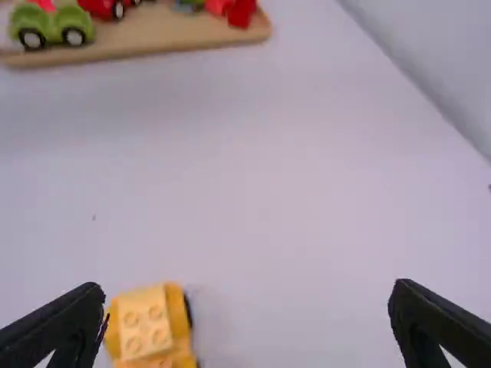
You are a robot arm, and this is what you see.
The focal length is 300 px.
Which way and how far, horizontally and vertically, to line the fingers up with the green car near (x=34, y=26) (inches)?
left 10.4, up 3.6
How far does the arm still need to advance before the fingertips are even with the yellow car near (x=150, y=321) (inches)? Number only.
2.7
remaining gripper advance to the green car near (x=34, y=26) (inches)? Number only.
13.7
If I want the jaws centered on the yellow car near (x=150, y=321) vertically in the wrist view, how far up or down do I go (inches)?
down 3.7
Should you shift left or right to be lined up with the yellow car near (x=150, y=321)?
left
